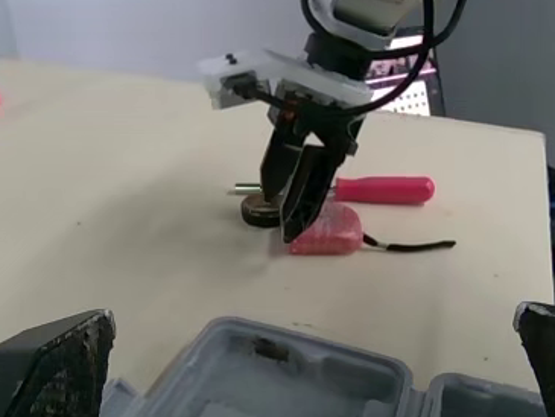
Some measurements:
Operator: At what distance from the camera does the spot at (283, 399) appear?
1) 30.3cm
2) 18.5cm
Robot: 1) 30.3cm
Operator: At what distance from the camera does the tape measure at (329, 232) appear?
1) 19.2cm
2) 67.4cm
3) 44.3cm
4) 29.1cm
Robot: 3) 44.3cm
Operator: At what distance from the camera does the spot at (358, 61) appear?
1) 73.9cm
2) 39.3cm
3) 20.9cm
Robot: 2) 39.3cm
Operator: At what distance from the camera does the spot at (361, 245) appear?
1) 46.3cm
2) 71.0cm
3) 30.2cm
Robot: 1) 46.3cm
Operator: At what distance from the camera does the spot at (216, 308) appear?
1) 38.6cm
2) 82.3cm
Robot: 1) 38.6cm
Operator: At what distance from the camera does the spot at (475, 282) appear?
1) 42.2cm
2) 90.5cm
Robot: 1) 42.2cm
